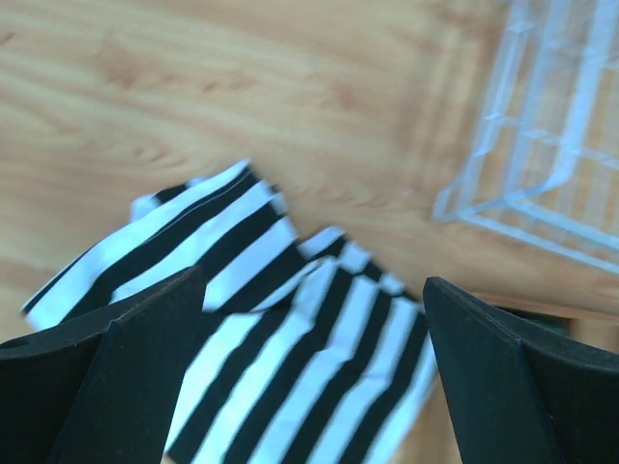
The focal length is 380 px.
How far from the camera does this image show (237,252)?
0.897ft

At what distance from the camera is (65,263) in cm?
28.2

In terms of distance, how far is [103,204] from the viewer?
0.290 m

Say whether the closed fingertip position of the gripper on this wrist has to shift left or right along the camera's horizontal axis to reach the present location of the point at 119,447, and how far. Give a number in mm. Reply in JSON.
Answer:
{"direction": "left", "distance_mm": 46}

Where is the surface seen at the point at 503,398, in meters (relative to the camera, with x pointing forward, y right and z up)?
(0.087, 0.044, -0.038)

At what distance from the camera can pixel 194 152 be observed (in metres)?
0.304

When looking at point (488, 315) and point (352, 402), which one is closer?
point (488, 315)

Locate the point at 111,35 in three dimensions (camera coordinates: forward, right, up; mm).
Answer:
(305, -167, 164)

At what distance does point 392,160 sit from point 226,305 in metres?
0.181

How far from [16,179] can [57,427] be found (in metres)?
0.292

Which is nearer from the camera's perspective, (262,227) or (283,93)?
(262,227)

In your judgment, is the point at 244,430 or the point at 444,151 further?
the point at 444,151

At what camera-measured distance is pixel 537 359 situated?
0.245 ft

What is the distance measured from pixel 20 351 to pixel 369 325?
0.251m

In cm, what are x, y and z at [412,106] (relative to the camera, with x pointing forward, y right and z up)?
(33.2, 8.5, 11.3)

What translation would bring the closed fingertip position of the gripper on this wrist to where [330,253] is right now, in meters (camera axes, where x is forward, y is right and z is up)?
(0.151, 0.012, 0.004)

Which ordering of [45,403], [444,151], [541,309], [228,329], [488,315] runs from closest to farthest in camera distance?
[45,403] < [488,315] < [228,329] < [541,309] < [444,151]

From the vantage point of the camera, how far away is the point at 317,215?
311mm

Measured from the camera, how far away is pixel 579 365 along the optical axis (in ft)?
0.217

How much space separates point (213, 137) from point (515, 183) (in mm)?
266

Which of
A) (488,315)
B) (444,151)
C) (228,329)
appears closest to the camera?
(488,315)

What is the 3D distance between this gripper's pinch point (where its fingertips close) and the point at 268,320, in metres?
0.131

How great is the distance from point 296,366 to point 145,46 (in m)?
0.284

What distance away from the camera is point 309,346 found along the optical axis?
0.920 feet

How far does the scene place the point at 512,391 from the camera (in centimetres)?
8.3

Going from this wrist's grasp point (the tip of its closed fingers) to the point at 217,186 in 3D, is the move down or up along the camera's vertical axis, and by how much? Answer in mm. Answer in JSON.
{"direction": "up", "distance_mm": 57}

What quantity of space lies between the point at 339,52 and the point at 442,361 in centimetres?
28.5
